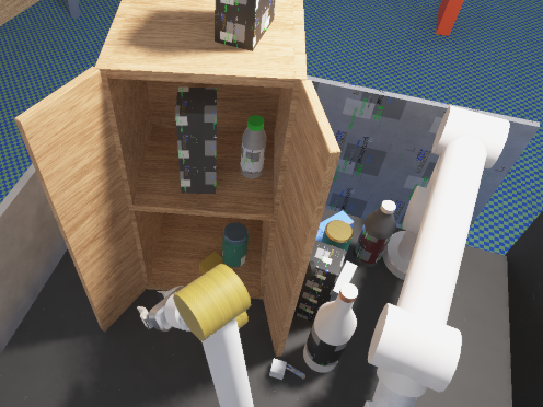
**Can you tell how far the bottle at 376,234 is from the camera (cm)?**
118.8

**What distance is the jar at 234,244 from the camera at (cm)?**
115.1

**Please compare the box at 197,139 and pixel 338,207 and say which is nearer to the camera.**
box at 197,139

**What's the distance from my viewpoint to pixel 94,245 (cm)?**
88.9

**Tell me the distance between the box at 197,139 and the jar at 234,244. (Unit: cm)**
37.4

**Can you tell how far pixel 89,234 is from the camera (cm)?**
85.5

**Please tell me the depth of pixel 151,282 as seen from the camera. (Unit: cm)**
118.0

